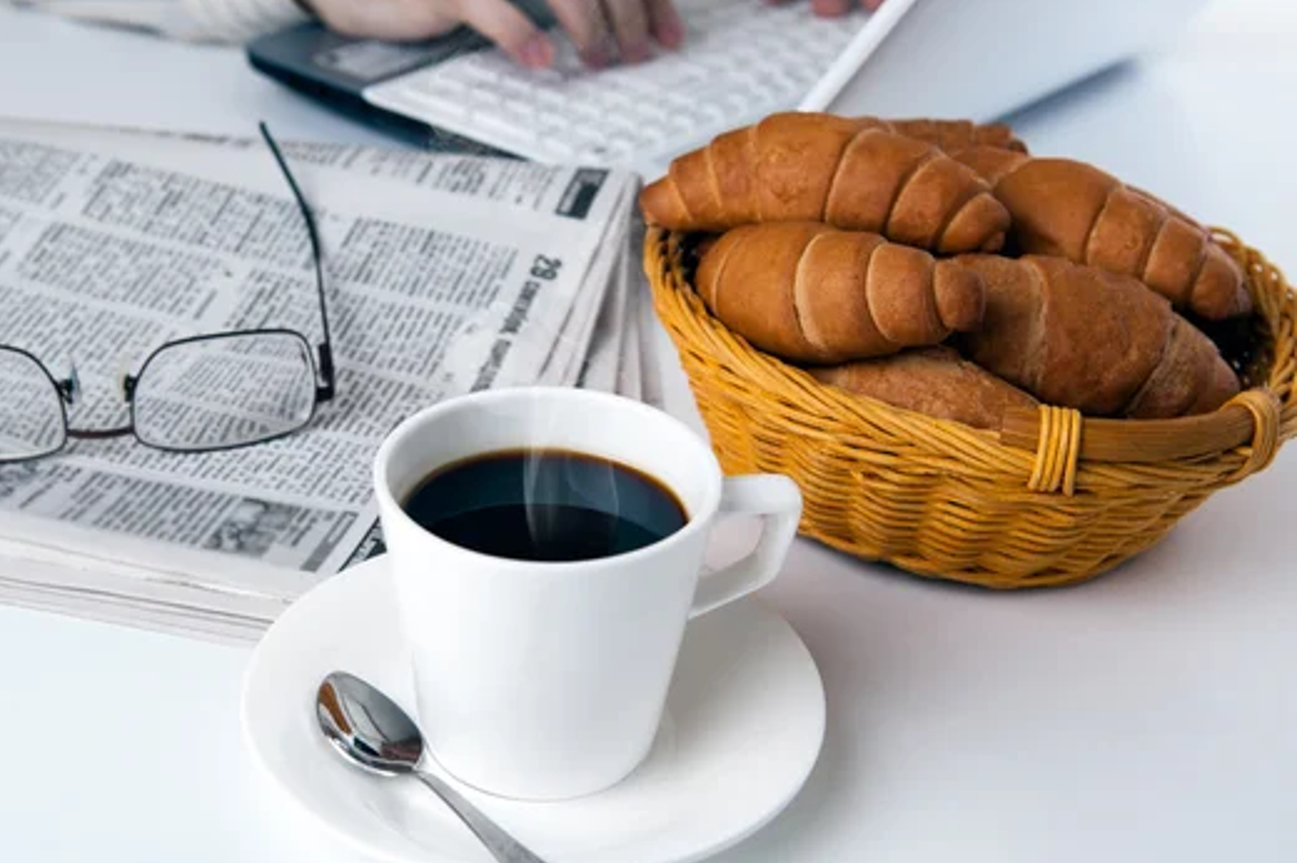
Figure out the length of the croissant at x=829, y=185. (in cm) Reply in plain English.
10.2 centimetres end to end.
which one closer to camera, the white coffee cup at x=557, y=624 or the croissant at x=829, y=185? Reply in plain English.
Closer: the white coffee cup
Say the depth of the eyeglasses at x=153, y=395. (in cm) Reply in plain English.
It's 73.3 centimetres away.
How broad is the white coffee cup at x=557, y=624? (in cm) Reply in plain English.
About 9.8 centimetres, judging by the image.
Estimate how far from the lens the wicker basket at x=964, y=470 is. (in cm) Reply in plain English.
About 58.5 centimetres from the camera.
Tell me the distance from the viewpoint to the white saucer at x=592, y=836. (in cm) Reply in plain English.
Its depth is about 53.5 centimetres.
